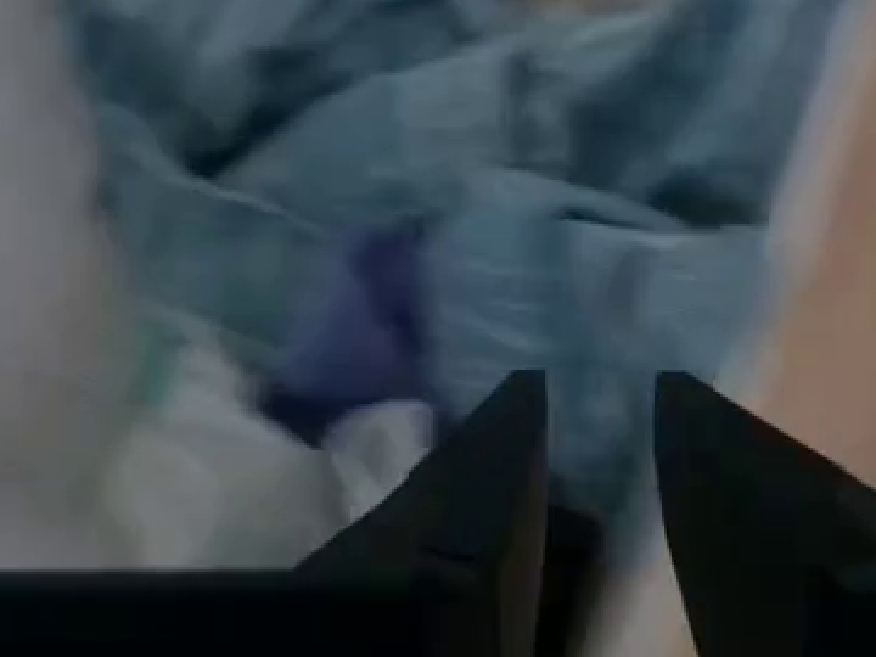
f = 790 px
### Quick one: is the grey garment located at column 339, row 93 right or left of the gripper in the frame?
left

### Should the gripper go down or up in the frame to narrow its gap to the grey garment located at column 339, row 93?
up

